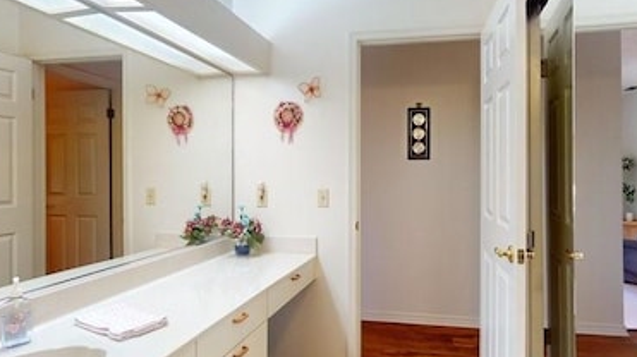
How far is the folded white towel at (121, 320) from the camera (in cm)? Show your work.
Opposite edges: (75, 319), (168, 321)
Actual size ≈ 30.3 cm
Size in the image = sqrt((168 - 75)^2 + (321 - 319)^2) = 93 px
Focal length ≈ 430 px
Depth = focal length * actual size / size in the image = 430 * 30.3 / 93 = 140.1 cm
